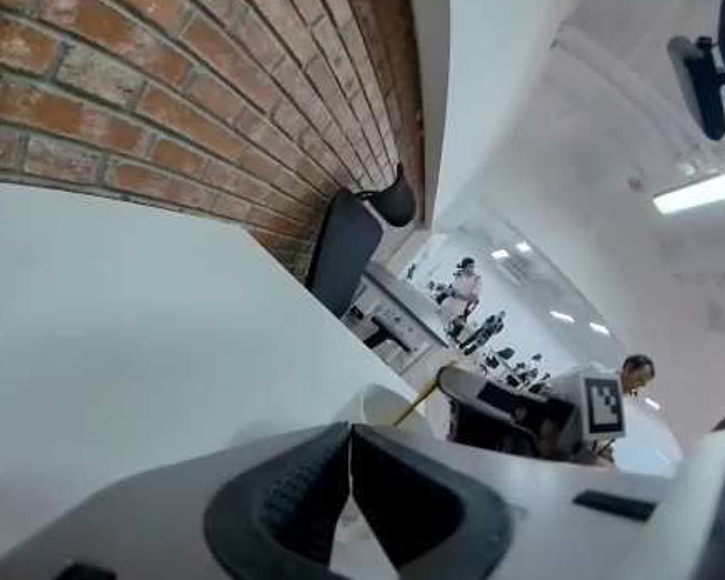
**Need depth of the surface at (x=544, y=420) from the camera. Give it in cm.**
Approximately 18.9 centimetres.

**how far between the surface at (x=294, y=69) and the surface at (x=412, y=79)
Give it in cm.**
Approximately 50.6 centimetres.

**Camera-to-surface at (x=472, y=409) range in cm?**
Approximately 20.7 centimetres.

